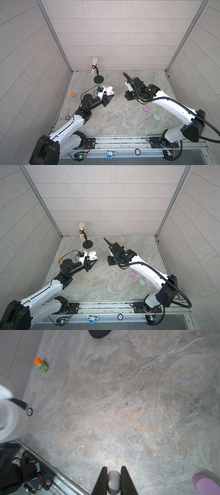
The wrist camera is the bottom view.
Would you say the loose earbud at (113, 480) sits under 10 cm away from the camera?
yes
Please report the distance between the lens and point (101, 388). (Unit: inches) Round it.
14 in
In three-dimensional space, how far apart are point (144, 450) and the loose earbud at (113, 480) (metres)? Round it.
0.23 m
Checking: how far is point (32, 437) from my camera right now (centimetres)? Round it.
44 cm
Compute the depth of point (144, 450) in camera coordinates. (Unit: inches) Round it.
11 in
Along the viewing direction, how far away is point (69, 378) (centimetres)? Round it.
41 cm
